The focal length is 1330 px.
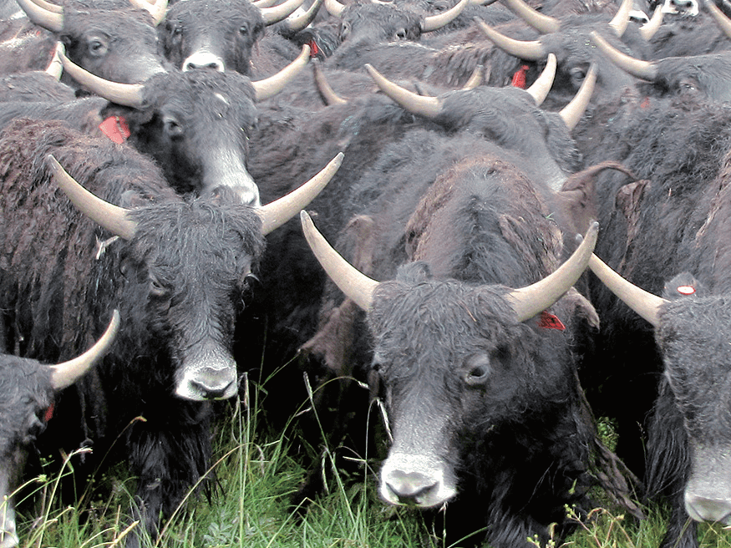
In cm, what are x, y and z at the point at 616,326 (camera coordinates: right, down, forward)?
(114, 24, 597)

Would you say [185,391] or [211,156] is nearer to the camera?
[185,391]

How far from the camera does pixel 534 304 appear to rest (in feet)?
15.6

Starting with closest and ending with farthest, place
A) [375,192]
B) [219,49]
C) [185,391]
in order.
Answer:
[185,391] < [375,192] < [219,49]

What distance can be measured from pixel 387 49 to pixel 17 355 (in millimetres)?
3782

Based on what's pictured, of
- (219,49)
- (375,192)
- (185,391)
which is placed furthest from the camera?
(219,49)

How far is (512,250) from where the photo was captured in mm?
5178

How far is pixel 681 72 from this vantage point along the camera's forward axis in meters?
7.28

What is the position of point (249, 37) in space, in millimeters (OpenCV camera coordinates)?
(-760, -1558, 8765)

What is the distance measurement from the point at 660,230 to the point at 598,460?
1.09 meters

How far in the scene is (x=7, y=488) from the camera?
15.9ft

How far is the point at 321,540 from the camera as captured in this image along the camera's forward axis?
17.8ft

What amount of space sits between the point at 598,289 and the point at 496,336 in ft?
5.31

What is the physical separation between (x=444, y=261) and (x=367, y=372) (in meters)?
0.68

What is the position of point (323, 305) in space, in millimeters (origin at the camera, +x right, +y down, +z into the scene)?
(-184, 138, 6166)

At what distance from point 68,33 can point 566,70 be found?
3062 mm

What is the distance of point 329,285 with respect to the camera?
6162mm

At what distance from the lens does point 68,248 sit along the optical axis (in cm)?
616

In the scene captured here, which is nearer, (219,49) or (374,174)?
(374,174)

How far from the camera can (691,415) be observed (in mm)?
4541

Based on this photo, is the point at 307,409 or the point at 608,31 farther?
the point at 608,31

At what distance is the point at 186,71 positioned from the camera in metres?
7.27

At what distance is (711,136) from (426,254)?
1.63 metres
